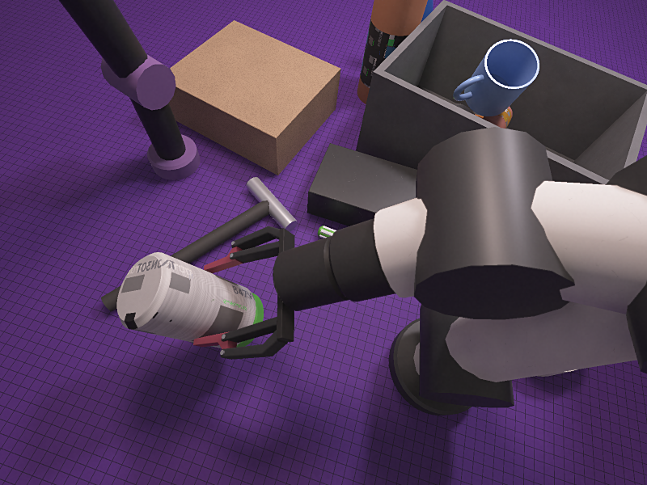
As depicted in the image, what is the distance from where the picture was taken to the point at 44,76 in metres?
0.71

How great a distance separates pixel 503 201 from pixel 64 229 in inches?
24.54

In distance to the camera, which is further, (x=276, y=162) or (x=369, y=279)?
(x=276, y=162)

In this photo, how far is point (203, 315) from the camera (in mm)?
355

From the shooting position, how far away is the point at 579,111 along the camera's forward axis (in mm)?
641

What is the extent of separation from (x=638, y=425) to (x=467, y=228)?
1.682 feet

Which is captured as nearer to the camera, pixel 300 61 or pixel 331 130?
pixel 300 61

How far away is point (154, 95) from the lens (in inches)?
18.74

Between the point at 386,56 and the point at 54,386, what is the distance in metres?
0.72

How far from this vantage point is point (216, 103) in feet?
1.91

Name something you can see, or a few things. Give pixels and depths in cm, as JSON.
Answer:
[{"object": "jar", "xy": [183, 301], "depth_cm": 33.5}, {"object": "hammer", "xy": [228, 229], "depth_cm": 55.3}, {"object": "box", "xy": [357, 186], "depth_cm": 56.4}, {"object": "mug", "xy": [506, 70], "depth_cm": 58.0}]

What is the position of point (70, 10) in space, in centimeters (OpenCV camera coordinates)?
(-26.3, -24.2, 36.7)

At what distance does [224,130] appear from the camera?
24.36 inches

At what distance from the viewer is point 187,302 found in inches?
13.30

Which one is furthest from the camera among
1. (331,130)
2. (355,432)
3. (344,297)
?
(331,130)

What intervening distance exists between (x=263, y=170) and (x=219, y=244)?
6.71 inches

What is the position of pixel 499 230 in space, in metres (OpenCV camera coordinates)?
(0.101, -0.007, 0.204)

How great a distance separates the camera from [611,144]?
0.57 metres
